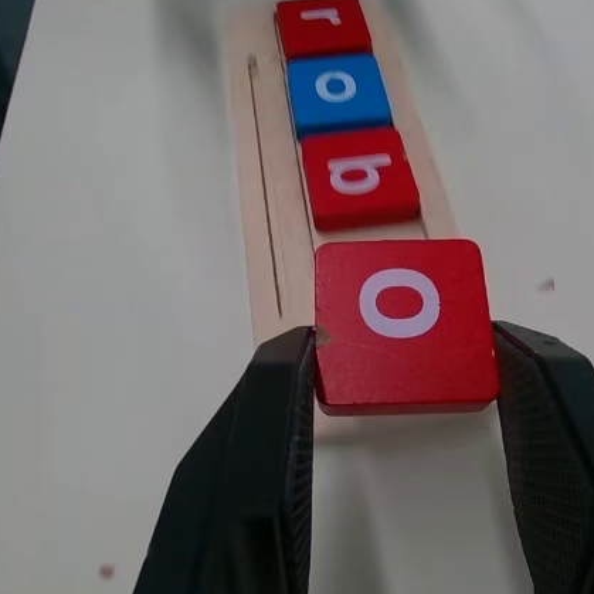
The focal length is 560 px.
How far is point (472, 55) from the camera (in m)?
0.207
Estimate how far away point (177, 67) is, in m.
0.201
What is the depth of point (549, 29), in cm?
21.6
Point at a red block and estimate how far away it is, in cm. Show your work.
Location: (404, 346)
Endpoints: (316, 329), (489, 324)
Size in the image = sqrt((489 - 316)**2 + (329 - 324)**2) = 173 px
Physical size ~ 3.0 cm
Depth = focal length * physical size / size in the image = 560 * 3.0 / 173 = 9.7 cm
